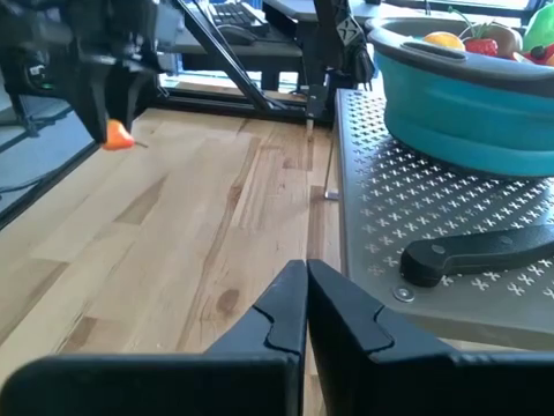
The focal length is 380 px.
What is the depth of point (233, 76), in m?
0.66
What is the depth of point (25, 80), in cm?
69.4
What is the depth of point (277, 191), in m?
0.48
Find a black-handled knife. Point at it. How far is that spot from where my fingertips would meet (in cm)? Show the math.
Where the fingertips would meet: at (311, 272), depth ≈ 10.9 cm
Black-handled knife: at (510, 247), depth ≈ 17.2 cm
Forward = object depth − fingertip depth = 17.2 − 10.9 = 6.3 cm
Right of the fingertips ≈ 9.9 cm
Down from the fingertips ≈ 0.0 cm
Total distance = √(forward² + right² + down²) = √(6.3² + 9.9² + 0.0²) = 11.7 cm
